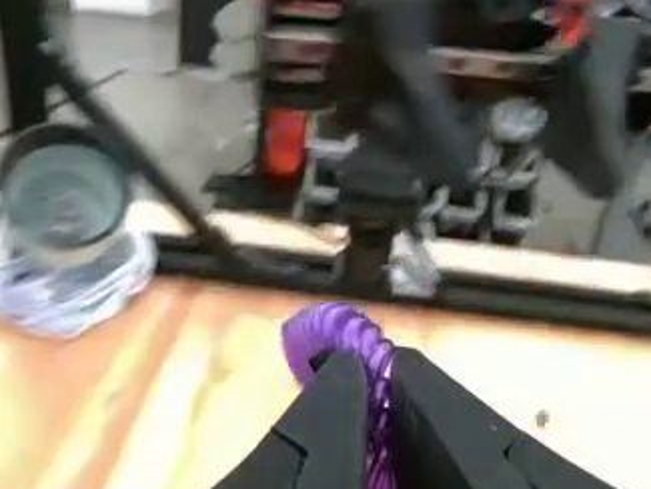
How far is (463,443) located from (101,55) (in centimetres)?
503.7

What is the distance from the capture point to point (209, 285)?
0.698 metres

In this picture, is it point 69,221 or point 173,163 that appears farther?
point 173,163

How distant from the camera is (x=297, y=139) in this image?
2.597 metres

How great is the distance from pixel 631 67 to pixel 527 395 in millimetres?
394

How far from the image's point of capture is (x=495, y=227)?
2.360 meters

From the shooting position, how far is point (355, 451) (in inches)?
2.69

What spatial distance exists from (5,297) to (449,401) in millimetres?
604

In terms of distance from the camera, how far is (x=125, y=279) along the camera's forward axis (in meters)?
0.623

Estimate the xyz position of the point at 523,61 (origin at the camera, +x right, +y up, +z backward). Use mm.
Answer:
(82, 76, -271)

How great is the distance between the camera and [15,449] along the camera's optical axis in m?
0.460

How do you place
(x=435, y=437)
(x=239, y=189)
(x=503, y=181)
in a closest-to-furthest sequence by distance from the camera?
(x=435, y=437) → (x=503, y=181) → (x=239, y=189)

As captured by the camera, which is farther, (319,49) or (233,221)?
(233,221)

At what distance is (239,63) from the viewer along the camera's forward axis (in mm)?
2684

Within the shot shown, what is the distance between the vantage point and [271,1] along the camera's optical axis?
243 millimetres

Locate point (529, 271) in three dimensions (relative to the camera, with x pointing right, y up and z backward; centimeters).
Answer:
(24.5, -3.3, -78.3)

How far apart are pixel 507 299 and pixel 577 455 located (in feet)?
0.717

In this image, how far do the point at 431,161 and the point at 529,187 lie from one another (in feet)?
7.193

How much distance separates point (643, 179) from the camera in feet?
12.006

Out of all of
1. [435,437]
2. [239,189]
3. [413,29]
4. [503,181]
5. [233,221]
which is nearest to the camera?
[435,437]

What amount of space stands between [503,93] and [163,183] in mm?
447

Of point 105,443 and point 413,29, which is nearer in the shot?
point 413,29

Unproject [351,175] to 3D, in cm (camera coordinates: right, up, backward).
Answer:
(2.6, 7.0, -66.1)
